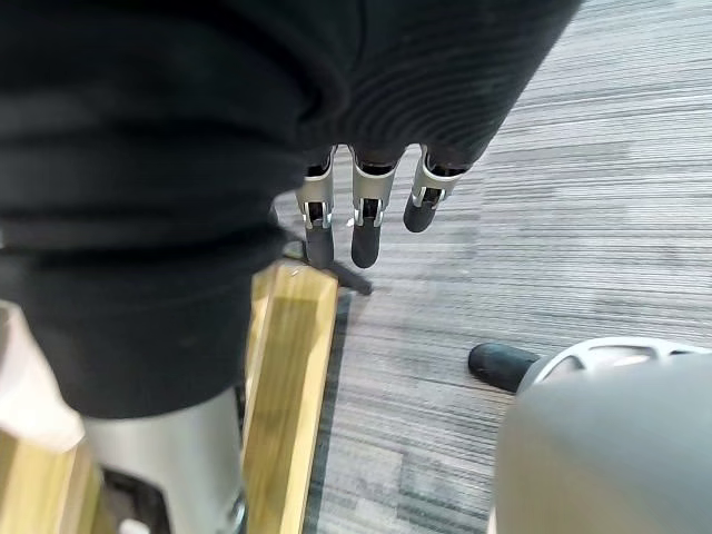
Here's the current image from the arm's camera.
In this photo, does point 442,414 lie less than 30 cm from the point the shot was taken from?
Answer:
No.
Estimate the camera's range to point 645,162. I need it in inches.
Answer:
Roughly 19.3 in.
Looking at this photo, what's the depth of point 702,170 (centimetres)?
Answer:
Roughly 45.8 cm.
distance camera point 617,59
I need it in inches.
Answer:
Roughly 21.0 in.
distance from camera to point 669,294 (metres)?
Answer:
Roughly 0.452 m.
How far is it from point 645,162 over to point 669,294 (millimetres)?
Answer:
Roughly 197 mm.
